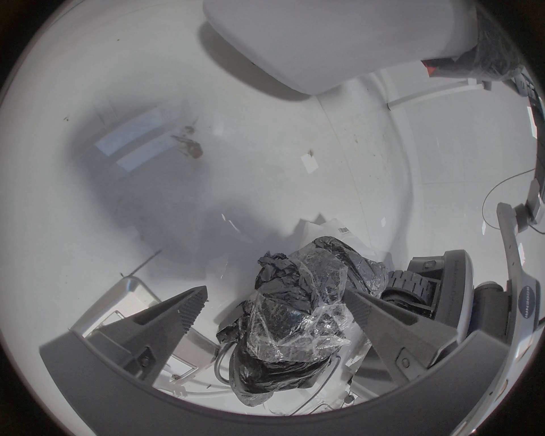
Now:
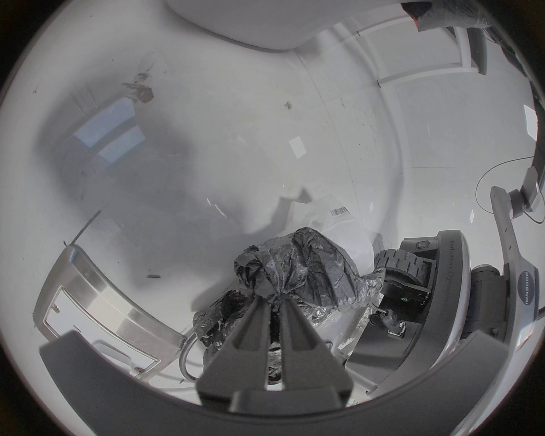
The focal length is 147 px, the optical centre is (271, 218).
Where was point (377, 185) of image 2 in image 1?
[386, 209]
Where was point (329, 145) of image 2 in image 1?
[342, 181]
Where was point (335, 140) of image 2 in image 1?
[348, 175]
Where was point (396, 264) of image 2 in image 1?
[402, 284]
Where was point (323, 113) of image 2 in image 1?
[338, 152]
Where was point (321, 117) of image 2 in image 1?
[336, 156]
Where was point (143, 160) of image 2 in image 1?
[196, 206]
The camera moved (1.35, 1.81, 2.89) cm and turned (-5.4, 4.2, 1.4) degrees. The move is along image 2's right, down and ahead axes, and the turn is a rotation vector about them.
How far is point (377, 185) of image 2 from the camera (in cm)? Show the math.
Match in image 1: (386, 209)
Lens distortion: too large to triangulate
Depth ≈ 29.1 cm
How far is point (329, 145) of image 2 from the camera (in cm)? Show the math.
Match in image 1: (342, 181)
Lens distortion: too large to triangulate
Depth ≈ 16.7 cm
